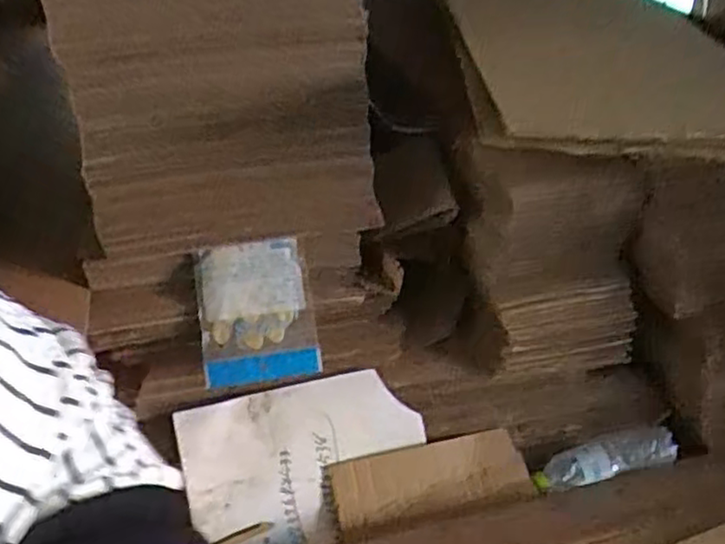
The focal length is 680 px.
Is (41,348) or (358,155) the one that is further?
(358,155)

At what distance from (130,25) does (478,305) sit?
533 mm

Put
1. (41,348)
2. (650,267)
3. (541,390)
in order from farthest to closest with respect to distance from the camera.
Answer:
1. (541,390)
2. (650,267)
3. (41,348)

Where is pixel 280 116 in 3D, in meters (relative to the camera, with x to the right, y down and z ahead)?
(-0.088, -0.166, 0.728)

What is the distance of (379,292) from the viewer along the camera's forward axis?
885 mm

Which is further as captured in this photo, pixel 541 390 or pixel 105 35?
pixel 541 390

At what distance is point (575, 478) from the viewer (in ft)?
2.957

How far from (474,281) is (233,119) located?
37.4cm

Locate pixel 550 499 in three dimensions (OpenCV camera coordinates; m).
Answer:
(0.244, 0.296, 0.881)

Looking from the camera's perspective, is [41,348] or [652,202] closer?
[41,348]

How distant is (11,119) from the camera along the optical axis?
777 millimetres

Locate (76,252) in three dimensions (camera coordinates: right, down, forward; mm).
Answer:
(-330, -22, 793)

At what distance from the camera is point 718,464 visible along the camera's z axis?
90.9cm

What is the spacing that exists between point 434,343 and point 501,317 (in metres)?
0.098

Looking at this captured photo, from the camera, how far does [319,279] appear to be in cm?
86.4

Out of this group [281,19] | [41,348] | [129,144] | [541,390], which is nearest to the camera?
[41,348]

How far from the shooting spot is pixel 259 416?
33.83 inches

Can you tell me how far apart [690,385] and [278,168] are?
620mm

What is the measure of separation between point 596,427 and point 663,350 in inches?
5.56

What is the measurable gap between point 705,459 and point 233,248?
69.1cm

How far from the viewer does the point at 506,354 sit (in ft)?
3.014

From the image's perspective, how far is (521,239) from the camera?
0.856 meters

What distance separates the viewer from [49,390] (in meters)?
0.280
